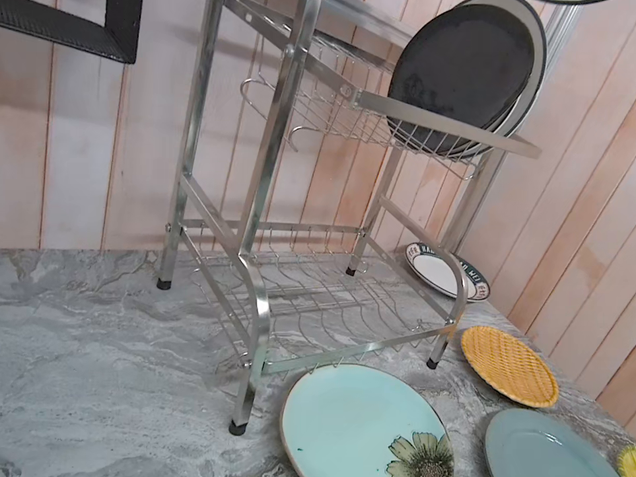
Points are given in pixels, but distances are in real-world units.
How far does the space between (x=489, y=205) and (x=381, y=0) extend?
48.1cm

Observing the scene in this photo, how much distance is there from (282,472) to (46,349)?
0.817ft

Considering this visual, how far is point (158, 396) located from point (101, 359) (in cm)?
6.8

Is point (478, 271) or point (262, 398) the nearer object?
point (262, 398)

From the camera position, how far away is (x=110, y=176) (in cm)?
63.0

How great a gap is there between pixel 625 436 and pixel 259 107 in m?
0.745

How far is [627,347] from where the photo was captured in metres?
0.703

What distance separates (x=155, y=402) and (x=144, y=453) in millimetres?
54

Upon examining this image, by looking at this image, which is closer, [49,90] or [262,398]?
[262,398]

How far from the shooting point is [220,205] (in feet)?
2.373

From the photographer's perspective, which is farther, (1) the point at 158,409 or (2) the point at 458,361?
(2) the point at 458,361

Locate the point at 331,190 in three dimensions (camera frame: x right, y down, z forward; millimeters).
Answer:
(30, -77, 806)

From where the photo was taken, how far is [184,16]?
0.587 m

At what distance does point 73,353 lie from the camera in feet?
1.601

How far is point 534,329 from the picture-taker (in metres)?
0.853

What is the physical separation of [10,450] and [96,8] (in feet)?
1.332

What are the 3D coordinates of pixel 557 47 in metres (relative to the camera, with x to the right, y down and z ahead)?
(0.482, -0.361, 0.835)

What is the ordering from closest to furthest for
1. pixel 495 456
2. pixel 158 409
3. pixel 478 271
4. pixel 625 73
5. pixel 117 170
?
1. pixel 158 409
2. pixel 495 456
3. pixel 117 170
4. pixel 625 73
5. pixel 478 271

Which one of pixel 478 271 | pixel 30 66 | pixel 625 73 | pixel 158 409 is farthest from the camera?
pixel 478 271

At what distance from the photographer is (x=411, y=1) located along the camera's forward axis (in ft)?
2.319

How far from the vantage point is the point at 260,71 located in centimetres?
66.0

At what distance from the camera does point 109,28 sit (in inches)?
18.87

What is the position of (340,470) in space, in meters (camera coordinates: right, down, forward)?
(0.024, 0.216, 0.433)
